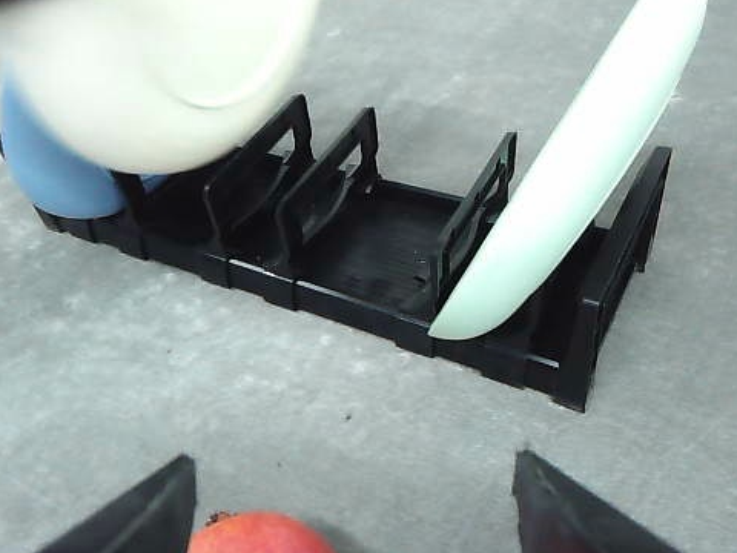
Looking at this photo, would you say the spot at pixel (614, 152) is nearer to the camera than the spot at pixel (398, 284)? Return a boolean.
True
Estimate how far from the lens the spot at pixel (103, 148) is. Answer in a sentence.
The spot at pixel (103, 148) sits about 0.29 m away.
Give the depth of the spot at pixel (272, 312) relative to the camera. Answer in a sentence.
It's roughly 0.42 m from the lens.
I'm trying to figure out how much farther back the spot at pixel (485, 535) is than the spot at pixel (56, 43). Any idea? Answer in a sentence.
I'd say 0.06 m.
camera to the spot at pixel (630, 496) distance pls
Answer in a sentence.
The depth is 0.31 m.
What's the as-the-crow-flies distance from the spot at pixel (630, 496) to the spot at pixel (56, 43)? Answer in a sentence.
It's about 0.30 m.
